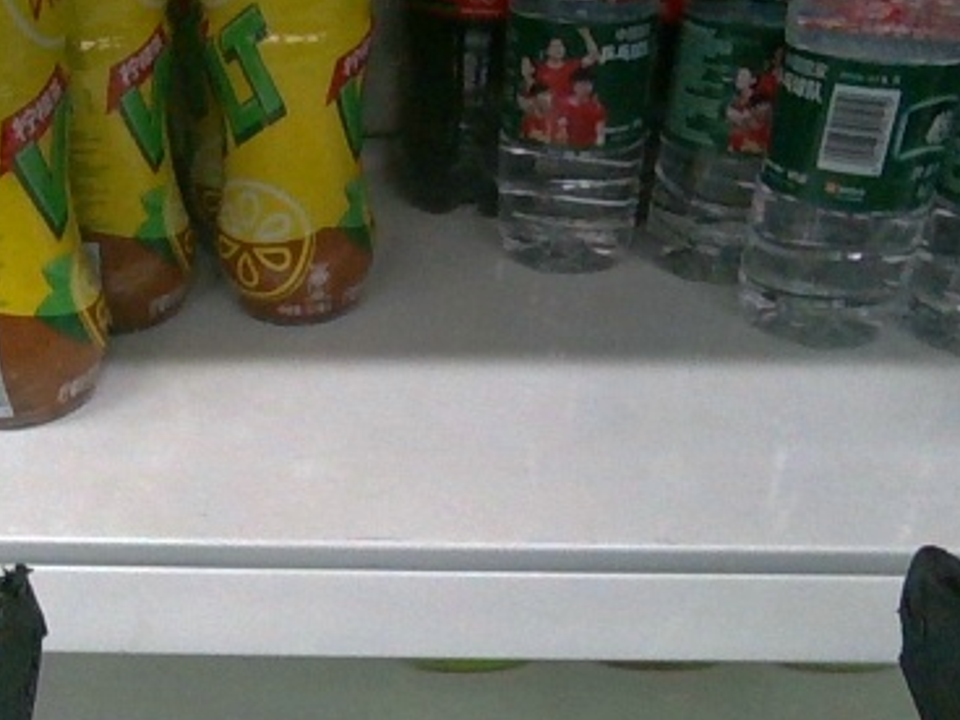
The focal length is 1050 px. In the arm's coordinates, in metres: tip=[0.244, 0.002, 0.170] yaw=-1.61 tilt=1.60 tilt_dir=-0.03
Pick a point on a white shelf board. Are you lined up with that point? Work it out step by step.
White shelf board: pixel (507, 460)
Spot straight below the gripper: below the image
Offset right in the image ≈ 0.038 m
Offset up in the image ≈ 0.227 m
Image right, in the arm's axes = (cos(yaw), sin(yaw)) = (cos(-1.61), sin(-1.61)) = (-0.039, -0.999)
Image up, in the arm's axes = (-sin(yaw), cos(yaw)) = (0.999, -0.039)
Move = offset right × image right + offset up × image up = 0.038 × (-0.039, -0.999) + 0.227 × (0.999, -0.039) = (0.225, -0.047) m
Target = tip + move = (0.244, 0.002) + (0.225, -0.047) = (0.469, -0.045) m
Length of the move = √(0.225² + (-0.047)²) = 0.230 m
Lined up (within 0.02 m)? 0.230 ≥ 0.02, so no
